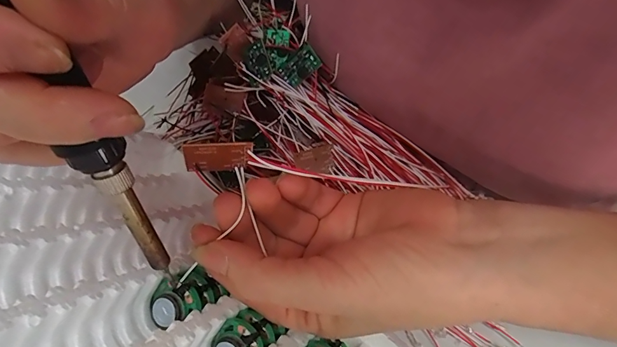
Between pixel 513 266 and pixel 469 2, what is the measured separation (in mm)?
123

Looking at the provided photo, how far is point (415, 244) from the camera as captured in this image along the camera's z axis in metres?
0.16

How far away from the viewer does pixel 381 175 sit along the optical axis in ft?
0.86

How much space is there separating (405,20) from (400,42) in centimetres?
1.2

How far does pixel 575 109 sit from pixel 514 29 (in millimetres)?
47

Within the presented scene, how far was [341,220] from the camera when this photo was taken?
20.8 centimetres

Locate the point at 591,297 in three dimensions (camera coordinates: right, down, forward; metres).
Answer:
(0.119, 0.052, 0.165)

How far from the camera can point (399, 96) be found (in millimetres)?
241

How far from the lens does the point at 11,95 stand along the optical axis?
10.5cm

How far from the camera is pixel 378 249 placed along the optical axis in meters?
0.16

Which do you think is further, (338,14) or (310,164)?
(310,164)

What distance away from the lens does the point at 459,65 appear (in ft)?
0.68

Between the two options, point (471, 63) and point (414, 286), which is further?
point (471, 63)

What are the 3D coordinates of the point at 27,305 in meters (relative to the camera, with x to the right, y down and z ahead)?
(-0.093, 0.044, 0.130)

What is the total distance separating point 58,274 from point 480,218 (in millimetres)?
186

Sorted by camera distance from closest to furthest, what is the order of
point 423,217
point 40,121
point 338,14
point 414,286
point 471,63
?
point 40,121
point 414,286
point 423,217
point 471,63
point 338,14

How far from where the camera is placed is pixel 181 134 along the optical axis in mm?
276

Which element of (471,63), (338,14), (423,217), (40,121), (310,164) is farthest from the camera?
(310,164)

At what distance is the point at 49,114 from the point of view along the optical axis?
10.8 cm

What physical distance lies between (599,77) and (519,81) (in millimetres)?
32

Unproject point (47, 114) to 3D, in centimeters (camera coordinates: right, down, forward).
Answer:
(-7.2, -1.6, 10.8)

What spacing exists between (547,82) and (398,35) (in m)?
0.08
